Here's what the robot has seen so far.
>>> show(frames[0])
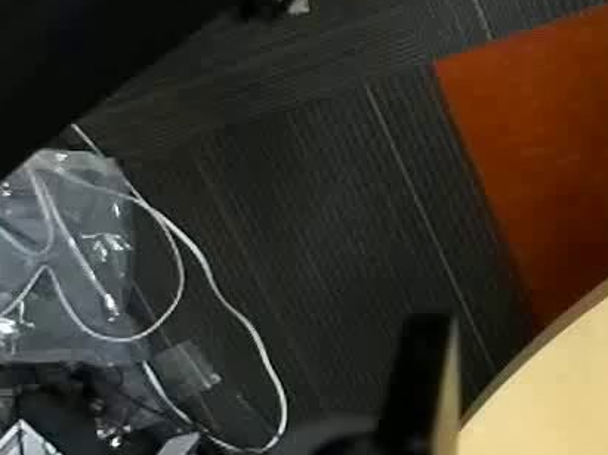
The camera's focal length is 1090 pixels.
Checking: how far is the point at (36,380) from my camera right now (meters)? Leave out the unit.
1.84
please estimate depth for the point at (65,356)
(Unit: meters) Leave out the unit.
1.80
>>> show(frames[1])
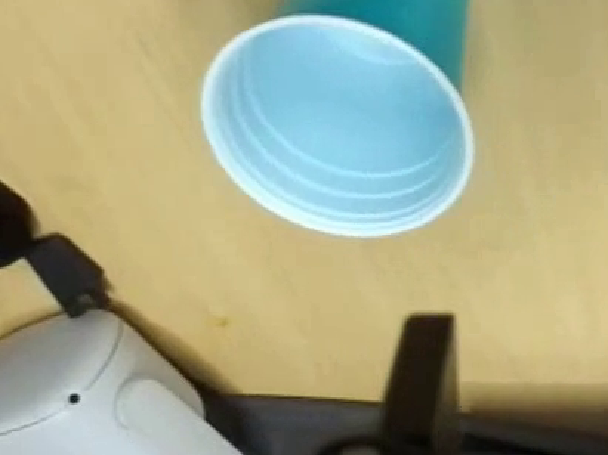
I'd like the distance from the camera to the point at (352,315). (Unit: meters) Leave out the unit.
0.64
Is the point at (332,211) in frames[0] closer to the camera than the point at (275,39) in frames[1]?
No
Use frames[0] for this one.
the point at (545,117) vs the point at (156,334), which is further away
point at (156,334)
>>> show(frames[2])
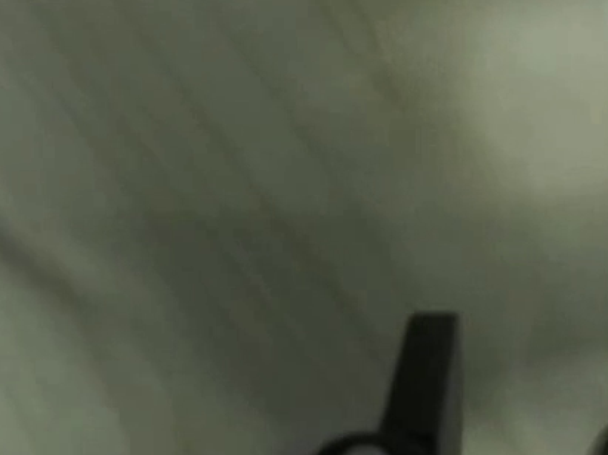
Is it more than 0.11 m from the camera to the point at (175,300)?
Yes
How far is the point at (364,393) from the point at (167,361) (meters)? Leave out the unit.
0.04
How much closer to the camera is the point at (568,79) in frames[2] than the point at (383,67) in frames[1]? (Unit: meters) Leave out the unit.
0.26
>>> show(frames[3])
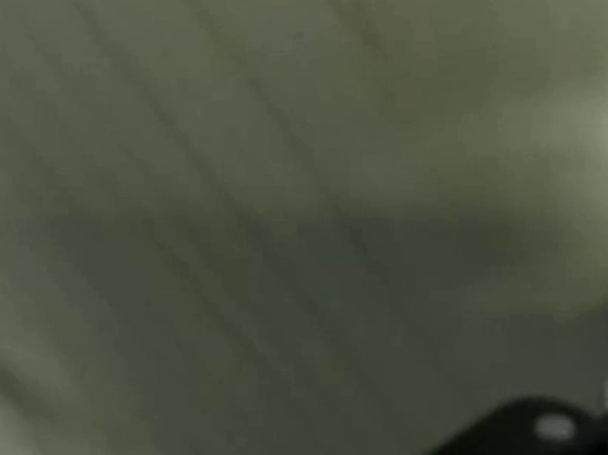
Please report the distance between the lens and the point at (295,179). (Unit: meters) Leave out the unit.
0.16
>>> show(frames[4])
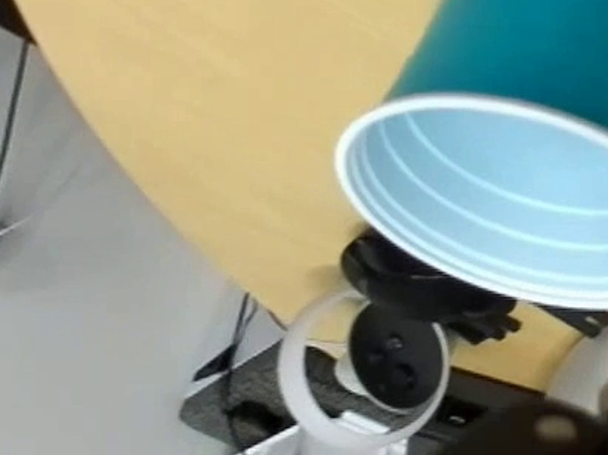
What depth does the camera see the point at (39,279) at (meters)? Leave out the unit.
1.92
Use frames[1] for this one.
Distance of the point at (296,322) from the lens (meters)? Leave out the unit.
0.66
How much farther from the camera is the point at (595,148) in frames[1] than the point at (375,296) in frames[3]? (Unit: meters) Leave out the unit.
0.34
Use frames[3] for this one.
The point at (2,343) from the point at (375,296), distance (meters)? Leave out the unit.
0.06
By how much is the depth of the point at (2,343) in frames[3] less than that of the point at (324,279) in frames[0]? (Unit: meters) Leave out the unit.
1.39
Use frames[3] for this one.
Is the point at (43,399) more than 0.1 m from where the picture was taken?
Yes
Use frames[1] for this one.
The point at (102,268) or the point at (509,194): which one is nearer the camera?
point at (509,194)
